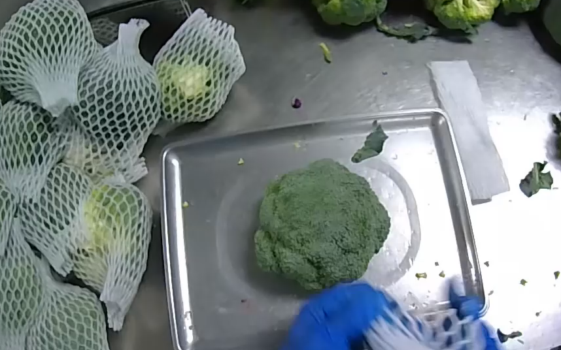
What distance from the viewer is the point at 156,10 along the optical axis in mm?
597

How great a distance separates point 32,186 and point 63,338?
0.637 ft

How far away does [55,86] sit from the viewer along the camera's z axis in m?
0.419

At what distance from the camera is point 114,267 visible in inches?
16.91

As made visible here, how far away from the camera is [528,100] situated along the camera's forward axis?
56.5 cm

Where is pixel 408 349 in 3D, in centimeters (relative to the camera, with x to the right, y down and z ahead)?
(8.3, 11.3, 23.3)

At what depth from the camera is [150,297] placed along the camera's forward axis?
555 millimetres

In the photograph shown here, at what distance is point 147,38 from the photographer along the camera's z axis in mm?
598

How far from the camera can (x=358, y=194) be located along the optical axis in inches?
13.58

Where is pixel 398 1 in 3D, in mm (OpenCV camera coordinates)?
(200, -321, 658)

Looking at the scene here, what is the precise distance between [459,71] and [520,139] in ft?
0.469

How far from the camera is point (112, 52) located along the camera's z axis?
0.479 metres

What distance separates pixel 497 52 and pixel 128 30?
57.2 centimetres

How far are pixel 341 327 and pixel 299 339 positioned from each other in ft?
0.110

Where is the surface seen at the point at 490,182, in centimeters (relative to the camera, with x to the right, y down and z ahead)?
(28.7, 0.2, 50.0)

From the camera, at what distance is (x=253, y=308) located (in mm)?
402
